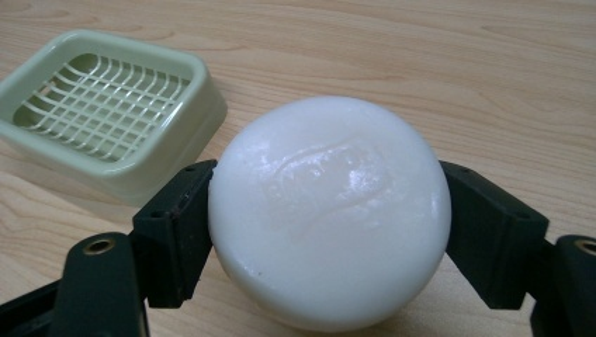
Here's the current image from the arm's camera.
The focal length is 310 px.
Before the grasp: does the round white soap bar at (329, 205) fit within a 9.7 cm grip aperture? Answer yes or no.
Yes.
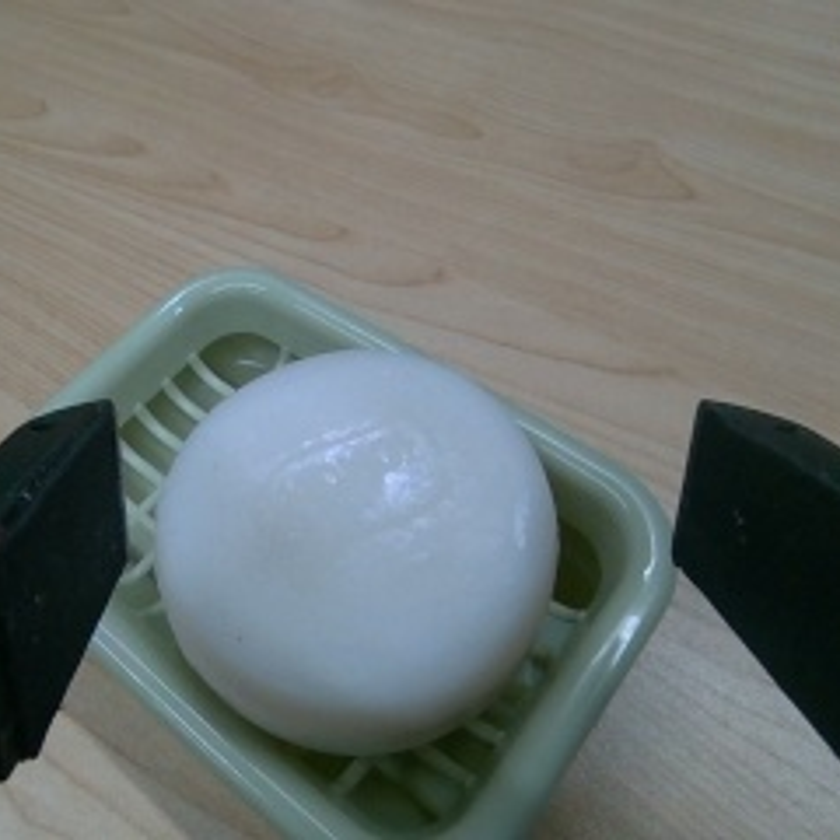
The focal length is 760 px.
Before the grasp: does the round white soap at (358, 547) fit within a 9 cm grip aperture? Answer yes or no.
Yes.
